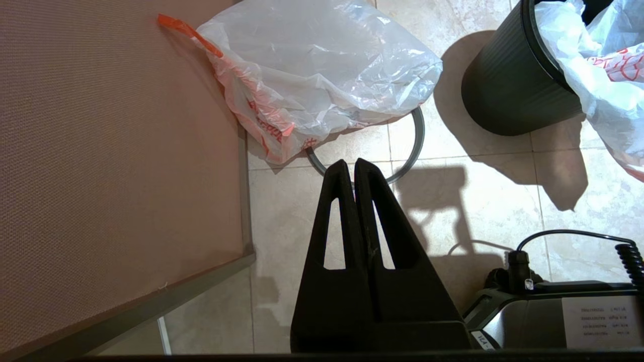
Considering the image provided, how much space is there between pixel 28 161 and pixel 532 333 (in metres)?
0.539

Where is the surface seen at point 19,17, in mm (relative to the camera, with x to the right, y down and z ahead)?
(-197, -109, 221)

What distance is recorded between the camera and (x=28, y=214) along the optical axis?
0.222m

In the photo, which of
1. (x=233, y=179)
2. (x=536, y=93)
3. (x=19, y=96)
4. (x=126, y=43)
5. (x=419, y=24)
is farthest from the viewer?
(x=419, y=24)

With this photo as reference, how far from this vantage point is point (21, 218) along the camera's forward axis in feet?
0.715

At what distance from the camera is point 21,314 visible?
218mm

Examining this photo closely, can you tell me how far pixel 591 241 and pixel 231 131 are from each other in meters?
0.755

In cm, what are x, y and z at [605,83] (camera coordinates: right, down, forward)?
(35.7, -12.3, 40.4)

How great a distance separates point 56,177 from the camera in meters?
0.242

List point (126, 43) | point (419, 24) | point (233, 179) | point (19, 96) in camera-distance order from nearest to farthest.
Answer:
point (19, 96)
point (126, 43)
point (233, 179)
point (419, 24)

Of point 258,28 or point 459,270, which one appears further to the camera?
point 459,270

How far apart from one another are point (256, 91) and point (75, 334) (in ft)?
1.136

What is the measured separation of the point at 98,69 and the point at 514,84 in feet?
1.785

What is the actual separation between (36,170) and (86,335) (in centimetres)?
13.1

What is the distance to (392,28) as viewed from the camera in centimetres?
63.4

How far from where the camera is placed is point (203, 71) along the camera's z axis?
1.594 ft

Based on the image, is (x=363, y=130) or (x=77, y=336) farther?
(x=363, y=130)

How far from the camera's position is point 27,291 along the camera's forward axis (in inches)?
8.71

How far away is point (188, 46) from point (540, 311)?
0.574 m

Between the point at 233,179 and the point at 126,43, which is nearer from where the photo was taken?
the point at 126,43

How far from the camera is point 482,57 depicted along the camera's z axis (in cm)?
59.9

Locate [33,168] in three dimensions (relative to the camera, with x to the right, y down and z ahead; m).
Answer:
(-0.195, -0.010, 0.227)

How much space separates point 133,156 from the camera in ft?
1.074
